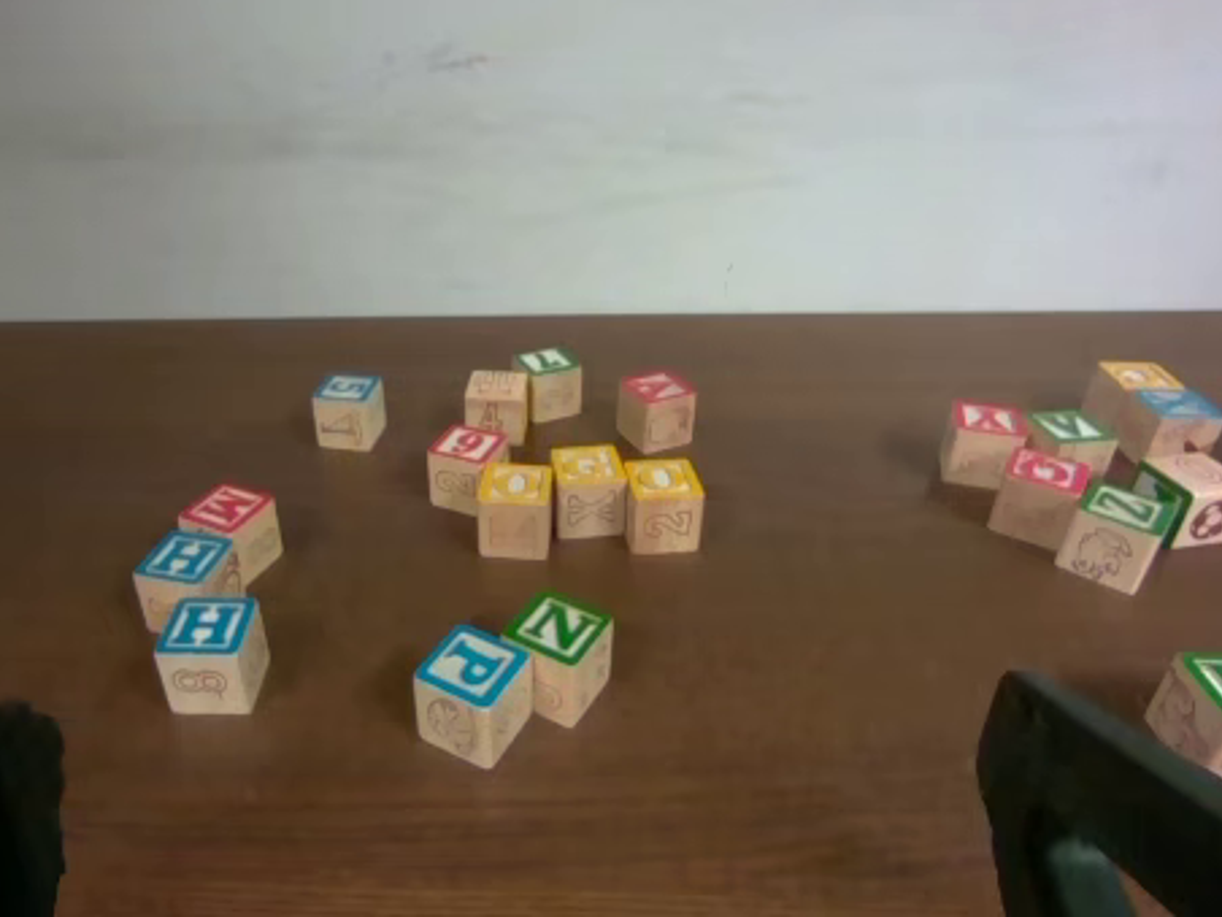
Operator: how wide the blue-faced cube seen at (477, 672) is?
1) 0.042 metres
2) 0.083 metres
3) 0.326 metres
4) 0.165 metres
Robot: 1
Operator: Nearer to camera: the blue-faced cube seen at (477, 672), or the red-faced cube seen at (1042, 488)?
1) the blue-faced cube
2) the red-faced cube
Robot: 1
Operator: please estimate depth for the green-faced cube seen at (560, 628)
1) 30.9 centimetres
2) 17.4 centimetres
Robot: 1
